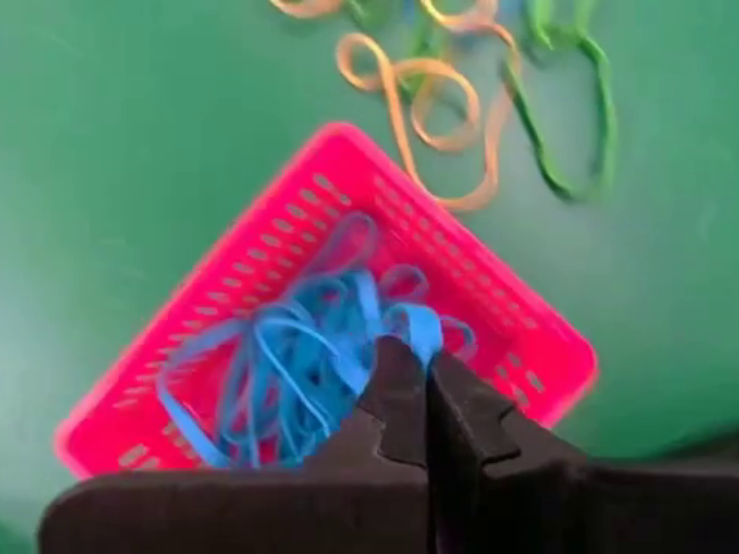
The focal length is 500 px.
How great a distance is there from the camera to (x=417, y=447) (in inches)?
2.45

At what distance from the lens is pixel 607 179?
199mm

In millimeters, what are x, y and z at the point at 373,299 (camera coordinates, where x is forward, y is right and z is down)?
(187, 1, 8)

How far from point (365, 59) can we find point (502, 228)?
91mm

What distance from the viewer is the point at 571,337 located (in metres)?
0.15

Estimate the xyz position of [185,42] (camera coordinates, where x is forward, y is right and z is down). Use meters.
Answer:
(0.220, -0.081, -0.104)

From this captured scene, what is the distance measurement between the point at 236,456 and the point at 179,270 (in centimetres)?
8.6

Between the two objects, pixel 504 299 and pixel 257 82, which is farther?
pixel 257 82

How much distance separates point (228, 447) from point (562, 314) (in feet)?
0.48

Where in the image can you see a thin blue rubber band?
[402, 327]

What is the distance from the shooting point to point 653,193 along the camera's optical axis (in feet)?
0.65

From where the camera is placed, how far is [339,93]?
212 mm

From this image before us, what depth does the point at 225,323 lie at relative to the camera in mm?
192

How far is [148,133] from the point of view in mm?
224

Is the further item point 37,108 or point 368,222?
point 37,108

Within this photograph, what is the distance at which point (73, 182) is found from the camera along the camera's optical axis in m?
0.23

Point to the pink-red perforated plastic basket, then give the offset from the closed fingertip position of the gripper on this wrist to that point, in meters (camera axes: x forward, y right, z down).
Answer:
(219, 300), offset (0.071, -0.065, -0.010)

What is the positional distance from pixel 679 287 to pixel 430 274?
0.10 meters

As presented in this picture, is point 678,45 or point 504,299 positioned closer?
point 504,299
